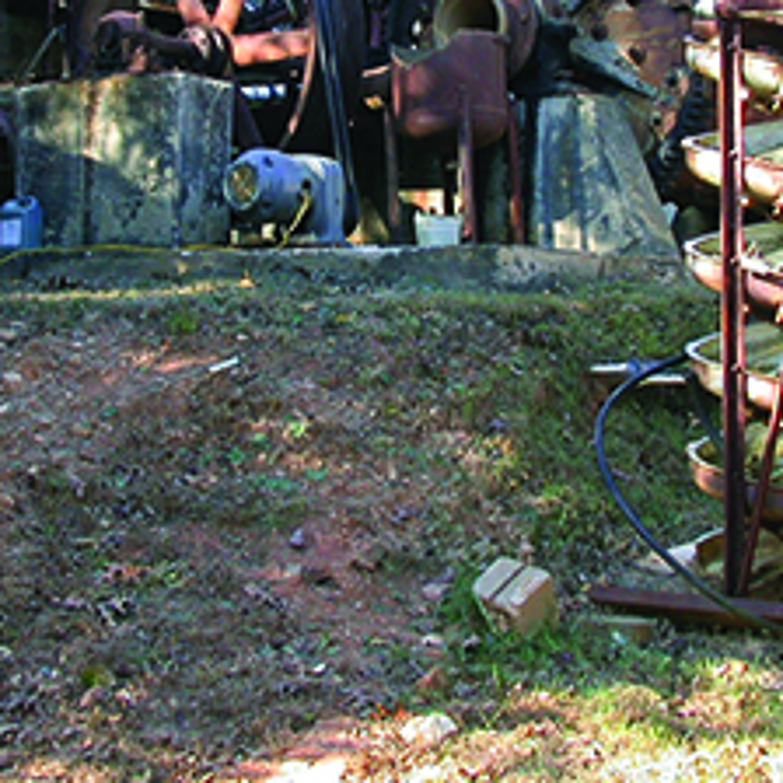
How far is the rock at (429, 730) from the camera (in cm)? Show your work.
Opposite edges: (399, 736), (459, 725)
Actual size ≈ 15.1 cm
Apparent size = √((459 − 399)² + (736 − 725)²) = 61 px
Focal length ≈ 1700 px
Distance from the camera = focal length × actual size ÷ apparent size = 1700 × 15.1 ÷ 61 = 420.8 cm
